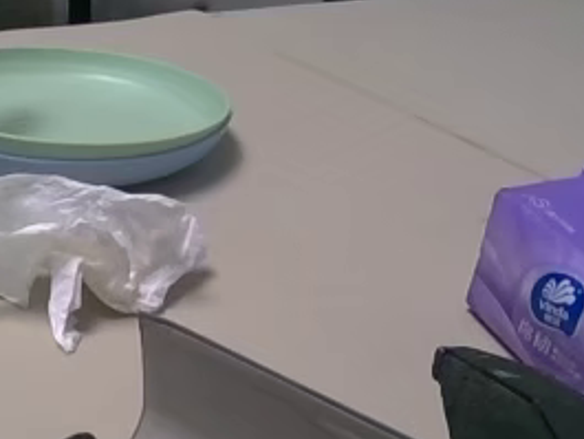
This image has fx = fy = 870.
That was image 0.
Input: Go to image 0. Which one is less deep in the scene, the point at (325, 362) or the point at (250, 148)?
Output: Should be the point at (325, 362).
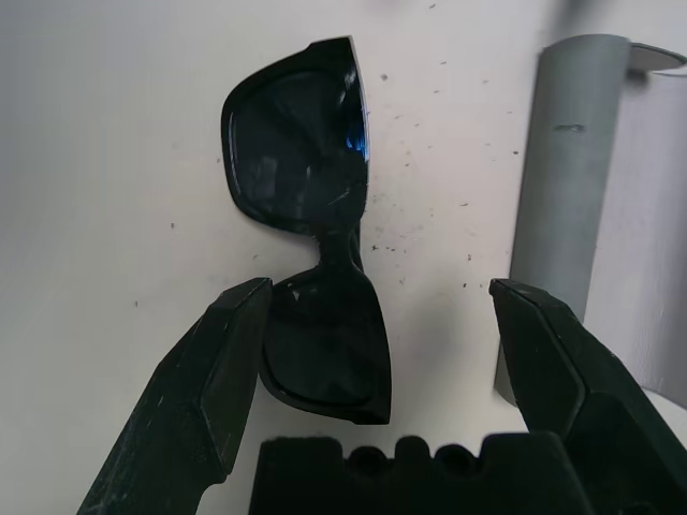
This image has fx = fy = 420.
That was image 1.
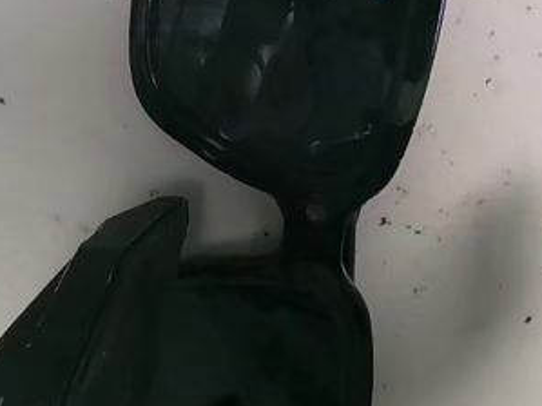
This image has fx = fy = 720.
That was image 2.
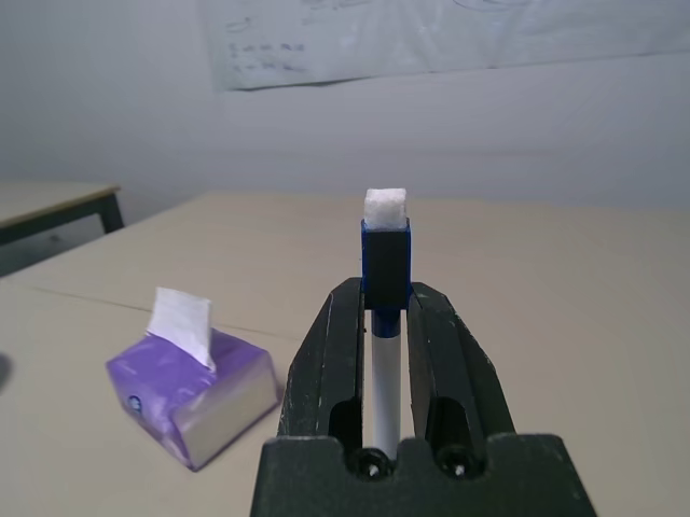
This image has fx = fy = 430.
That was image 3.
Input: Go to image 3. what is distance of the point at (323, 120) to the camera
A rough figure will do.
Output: That's 1.39 m.
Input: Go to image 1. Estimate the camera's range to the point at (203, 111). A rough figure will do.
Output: Estimated at 0.15 m.
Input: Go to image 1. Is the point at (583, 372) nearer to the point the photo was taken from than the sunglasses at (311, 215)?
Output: yes
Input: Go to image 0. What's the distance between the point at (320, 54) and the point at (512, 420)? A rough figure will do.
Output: Around 0.65 m.
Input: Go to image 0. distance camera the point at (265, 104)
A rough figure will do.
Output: Depth: 0.61 m.
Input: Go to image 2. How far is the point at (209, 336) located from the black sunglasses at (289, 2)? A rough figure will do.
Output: That's roughly 0.06 m.
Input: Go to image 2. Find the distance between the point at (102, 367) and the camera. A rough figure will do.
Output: Looks like 0.09 m.
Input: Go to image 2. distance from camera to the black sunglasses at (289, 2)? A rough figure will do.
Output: Approximately 0.12 m.
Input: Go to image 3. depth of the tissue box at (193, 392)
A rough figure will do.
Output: I'd estimate 0.33 m.
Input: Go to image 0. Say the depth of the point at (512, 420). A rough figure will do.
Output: It's roughly 0.11 m from the lens.
